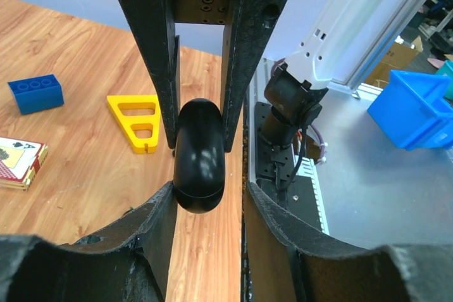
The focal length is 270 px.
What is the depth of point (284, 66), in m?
0.414
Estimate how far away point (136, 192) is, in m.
0.386
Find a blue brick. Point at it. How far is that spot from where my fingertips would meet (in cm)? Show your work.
Where the fingertips would meet: pixel (211, 186), depth ≈ 14.9 cm
Blue brick: pixel (38, 95), depth ≈ 41.3 cm
Forward = object depth - fingertip depth = 41.3 - 14.9 = 26.4 cm
Right of the fingertips ≈ -26.6 cm
Down from the fingertips ≈ -10.8 cm
Straight-line distance = √(forward² + right² + down²) = √(26.4² + (-26.6)² + (-10.8)²) = 39.0 cm
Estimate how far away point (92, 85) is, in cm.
50.5
